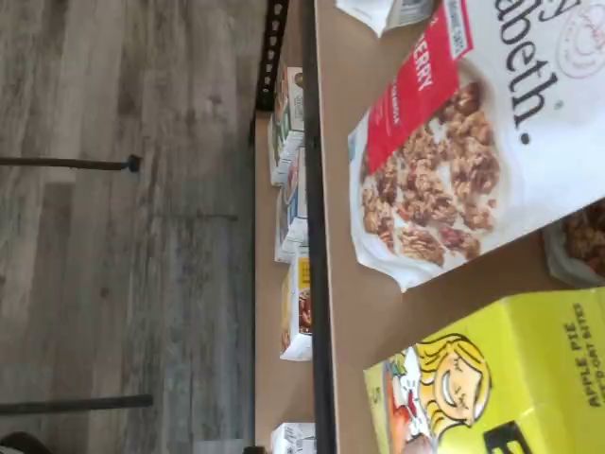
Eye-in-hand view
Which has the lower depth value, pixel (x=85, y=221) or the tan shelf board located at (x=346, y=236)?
tan shelf board located at (x=346, y=236)

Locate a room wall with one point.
not visible

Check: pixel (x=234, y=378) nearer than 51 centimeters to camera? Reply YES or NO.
NO

